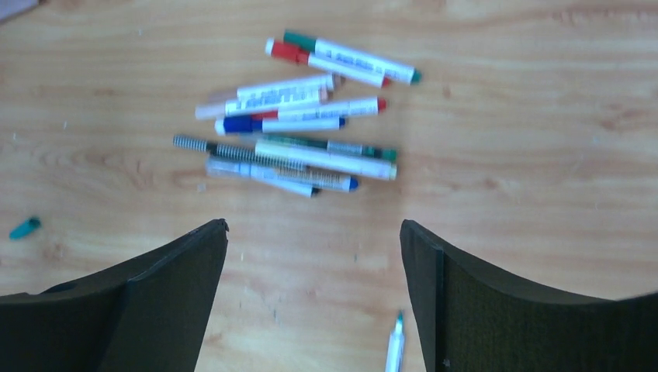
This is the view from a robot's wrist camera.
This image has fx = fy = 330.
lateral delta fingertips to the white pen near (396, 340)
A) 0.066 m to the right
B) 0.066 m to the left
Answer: A) 0.066 m to the right
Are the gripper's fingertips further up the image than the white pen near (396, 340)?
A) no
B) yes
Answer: B) yes
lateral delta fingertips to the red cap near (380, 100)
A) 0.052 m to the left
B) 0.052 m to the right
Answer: B) 0.052 m to the right
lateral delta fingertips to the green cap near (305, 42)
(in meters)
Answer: 0.012 m to the left.
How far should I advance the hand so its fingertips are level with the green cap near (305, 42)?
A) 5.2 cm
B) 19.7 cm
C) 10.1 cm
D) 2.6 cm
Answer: B) 19.7 cm
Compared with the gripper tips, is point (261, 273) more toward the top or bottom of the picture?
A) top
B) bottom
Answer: B) bottom
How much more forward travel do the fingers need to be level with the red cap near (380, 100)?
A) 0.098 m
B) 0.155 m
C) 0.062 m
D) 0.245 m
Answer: B) 0.155 m
